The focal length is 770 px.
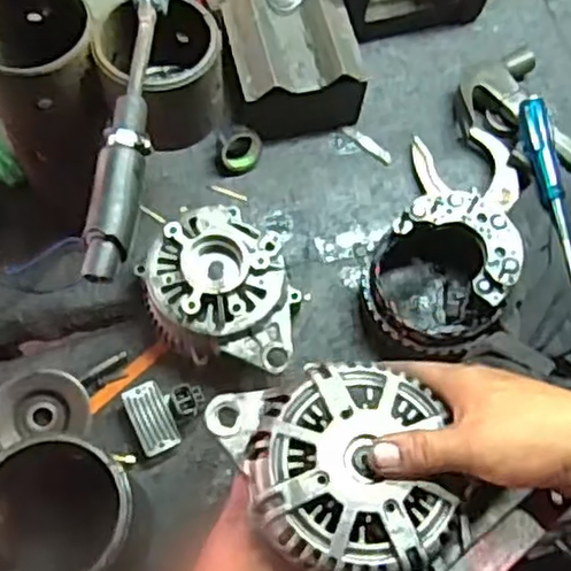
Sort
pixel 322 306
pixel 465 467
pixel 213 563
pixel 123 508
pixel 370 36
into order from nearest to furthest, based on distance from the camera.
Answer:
pixel 465 467
pixel 213 563
pixel 123 508
pixel 322 306
pixel 370 36

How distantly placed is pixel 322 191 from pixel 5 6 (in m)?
0.325

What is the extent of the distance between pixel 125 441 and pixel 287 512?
0.886ft

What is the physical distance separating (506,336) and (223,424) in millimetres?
270

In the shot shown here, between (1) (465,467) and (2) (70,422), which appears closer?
(1) (465,467)

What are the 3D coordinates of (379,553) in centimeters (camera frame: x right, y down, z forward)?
(5.4, 15.3, 44.0)

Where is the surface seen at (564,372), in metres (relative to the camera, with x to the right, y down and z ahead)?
(0.245, 0.077, 0.668)

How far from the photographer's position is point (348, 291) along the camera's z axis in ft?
2.369

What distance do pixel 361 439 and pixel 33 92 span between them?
335mm

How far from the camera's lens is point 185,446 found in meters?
0.671

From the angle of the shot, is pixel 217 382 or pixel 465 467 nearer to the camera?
pixel 465 467

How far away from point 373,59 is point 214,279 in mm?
341

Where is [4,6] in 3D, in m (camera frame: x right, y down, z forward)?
(-0.211, -0.209, 0.583)

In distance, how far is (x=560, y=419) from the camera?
0.431 m

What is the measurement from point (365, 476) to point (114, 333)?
1.092 ft

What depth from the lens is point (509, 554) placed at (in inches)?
18.05

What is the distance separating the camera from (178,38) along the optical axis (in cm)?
59.7

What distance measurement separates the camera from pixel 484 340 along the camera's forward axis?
644 millimetres

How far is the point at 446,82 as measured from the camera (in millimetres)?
815

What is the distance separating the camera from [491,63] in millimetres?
789

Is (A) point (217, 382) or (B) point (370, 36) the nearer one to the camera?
(A) point (217, 382)

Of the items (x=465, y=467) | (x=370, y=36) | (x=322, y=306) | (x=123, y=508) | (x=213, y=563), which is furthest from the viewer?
(x=370, y=36)

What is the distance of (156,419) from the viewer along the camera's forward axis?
0.655 m
